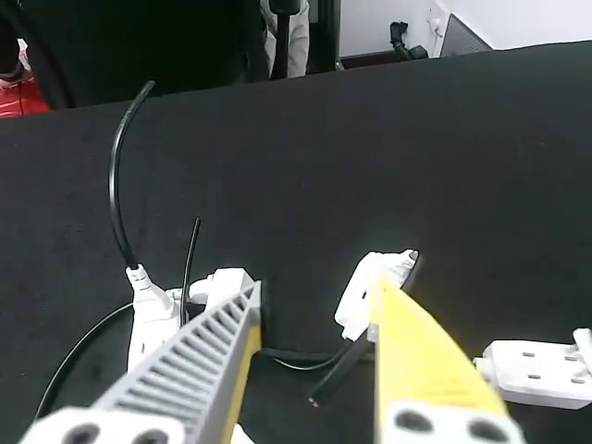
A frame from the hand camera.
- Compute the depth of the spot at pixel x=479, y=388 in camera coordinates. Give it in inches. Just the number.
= 3.2
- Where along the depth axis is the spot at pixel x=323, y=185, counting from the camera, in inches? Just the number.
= 13.8
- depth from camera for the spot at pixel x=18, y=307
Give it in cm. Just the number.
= 29.8
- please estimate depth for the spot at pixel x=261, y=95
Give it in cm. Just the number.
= 44.4
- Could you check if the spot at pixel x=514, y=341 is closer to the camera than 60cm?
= Yes.
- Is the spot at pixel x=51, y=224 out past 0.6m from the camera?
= No.
